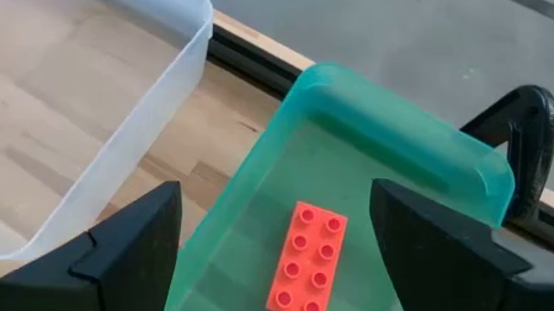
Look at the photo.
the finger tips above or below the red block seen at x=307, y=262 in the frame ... Above
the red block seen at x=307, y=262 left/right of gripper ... Right
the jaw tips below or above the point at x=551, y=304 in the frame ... Above
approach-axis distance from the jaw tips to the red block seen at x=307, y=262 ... 0.09 meters
